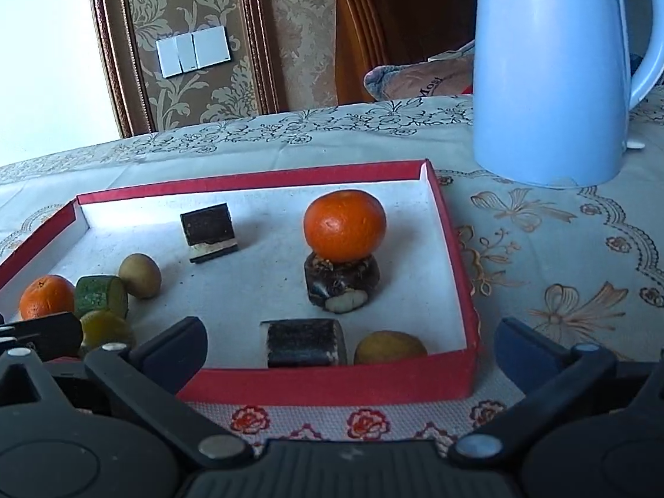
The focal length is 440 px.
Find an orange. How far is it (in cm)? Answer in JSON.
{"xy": [345, 225], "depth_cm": 22.0}
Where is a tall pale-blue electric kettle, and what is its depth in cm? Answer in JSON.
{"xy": [557, 89], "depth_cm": 31.4}
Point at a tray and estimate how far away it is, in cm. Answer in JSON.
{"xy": [423, 294], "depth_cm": 24.1}
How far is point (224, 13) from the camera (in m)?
0.959
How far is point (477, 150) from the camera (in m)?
0.397
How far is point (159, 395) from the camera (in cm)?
6.7
